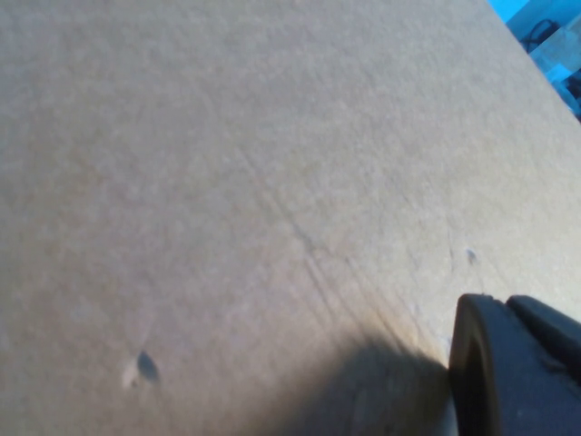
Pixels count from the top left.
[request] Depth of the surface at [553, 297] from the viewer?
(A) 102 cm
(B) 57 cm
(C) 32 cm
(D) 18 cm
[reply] D
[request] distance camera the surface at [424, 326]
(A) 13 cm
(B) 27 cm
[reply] A
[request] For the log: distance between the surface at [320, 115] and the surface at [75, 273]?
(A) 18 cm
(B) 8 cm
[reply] B
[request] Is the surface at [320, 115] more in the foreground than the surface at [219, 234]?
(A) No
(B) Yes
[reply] A
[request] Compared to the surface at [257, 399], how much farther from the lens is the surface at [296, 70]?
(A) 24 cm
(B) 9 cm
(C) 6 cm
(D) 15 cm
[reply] C
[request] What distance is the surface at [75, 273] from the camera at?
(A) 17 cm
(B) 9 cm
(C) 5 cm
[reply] B
